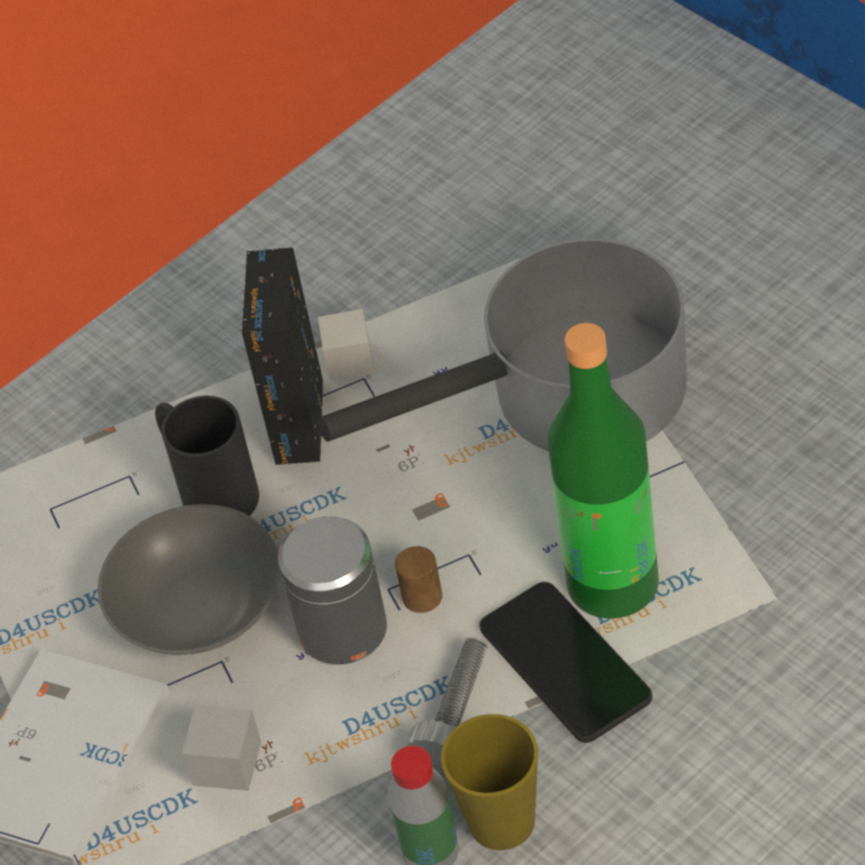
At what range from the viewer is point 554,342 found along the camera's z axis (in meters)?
2.447

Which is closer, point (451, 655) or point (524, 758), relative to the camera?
point (524, 758)

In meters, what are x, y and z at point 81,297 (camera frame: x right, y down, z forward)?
(-0.433, -0.166, 3.425)

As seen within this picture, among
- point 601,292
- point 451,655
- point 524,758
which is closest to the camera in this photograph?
point 524,758

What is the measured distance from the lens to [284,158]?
354.1 cm

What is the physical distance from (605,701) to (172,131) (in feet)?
5.255

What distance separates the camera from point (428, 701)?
2223 mm

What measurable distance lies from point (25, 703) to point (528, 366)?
0.531 metres

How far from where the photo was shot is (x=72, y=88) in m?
3.674

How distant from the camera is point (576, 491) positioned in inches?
84.05

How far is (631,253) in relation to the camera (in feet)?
7.843

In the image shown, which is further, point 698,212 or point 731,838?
point 698,212

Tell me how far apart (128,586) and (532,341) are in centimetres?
42.4

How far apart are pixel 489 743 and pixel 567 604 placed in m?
0.186

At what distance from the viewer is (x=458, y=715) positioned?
2178 millimetres

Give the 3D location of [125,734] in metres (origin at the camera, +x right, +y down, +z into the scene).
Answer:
(-0.246, 0.243, 2.224)

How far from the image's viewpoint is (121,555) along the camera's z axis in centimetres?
231.7
